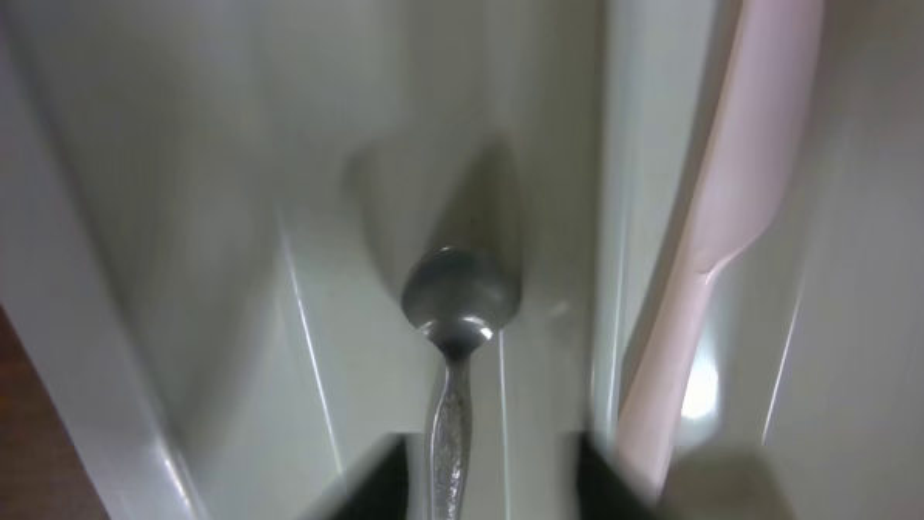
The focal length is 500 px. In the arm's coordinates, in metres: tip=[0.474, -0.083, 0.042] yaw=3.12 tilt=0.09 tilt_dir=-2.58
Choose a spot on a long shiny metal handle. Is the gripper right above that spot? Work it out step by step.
Long shiny metal handle: pixel (452, 415)
Where the gripper would land: (482, 356)
Gap right in the image ≈ -0.008 m
Gap up in the image ≈ -0.025 m
Image right, in the arm's axes = (cos(yaw), sin(yaw)) = (cos(3.12), sin(3.12)) = (-1.000, 0.022)
Image up, in the arm's axes = (-sin(yaw), cos(yaw)) = (-0.022, -1.000)
Move = gap right × image right + gap up × image up = -0.008 × (-1.000, 0.022) + (-0.025) × (-0.022, -1.000) = (0.009, 0.025) m
Target = tip + move = (0.474, -0.083) + (0.009, 0.025) = (0.483, -0.058) m
Distance to move = √(0.009² + 0.025²) = 0.027 m
Lined up (within 0.02 m)? 0.027 ≥ 0.02, so no
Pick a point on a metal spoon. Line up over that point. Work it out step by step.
Metal spoon: pixel (458, 293)
Where the gripper would land: (482, 356)
Gap right in the image ≈ -0.005 m
Gap up in the image ≈ 0.018 m
Image right, in the arm's axes = (cos(yaw), sin(yaw)) = (cos(3.12), sin(3.12)) = (-1.000, 0.022)
Image up, in the arm's axes = (-sin(yaw), cos(yaw)) = (-0.022, -1.000)
Move = gap right × image right + gap up × image up = -0.005 × (-1.000, 0.022) + 0.018 × (-0.022, -1.000) = (0.005, -0.018) m
Target = tip + move = (0.474, -0.083) + (0.005, -0.018) = (0.479, -0.101) m
Distance to move = √(0.005² + (-0.018)²) = 0.019 m
Lined up to begin with (within 0.02 m)? 0.019 < 0.02, so yes
